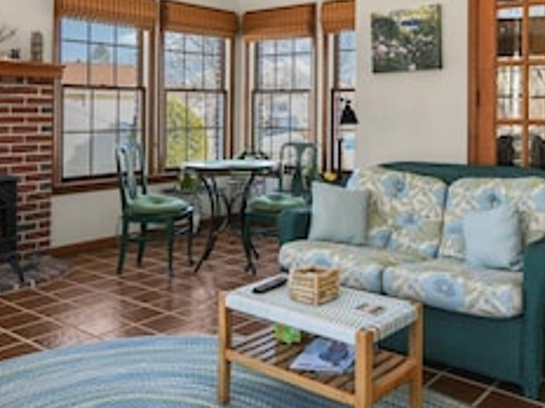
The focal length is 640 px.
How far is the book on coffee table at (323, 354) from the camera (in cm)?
240.8
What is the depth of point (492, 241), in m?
2.922
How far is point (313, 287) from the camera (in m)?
2.424
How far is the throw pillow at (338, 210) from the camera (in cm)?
340.3
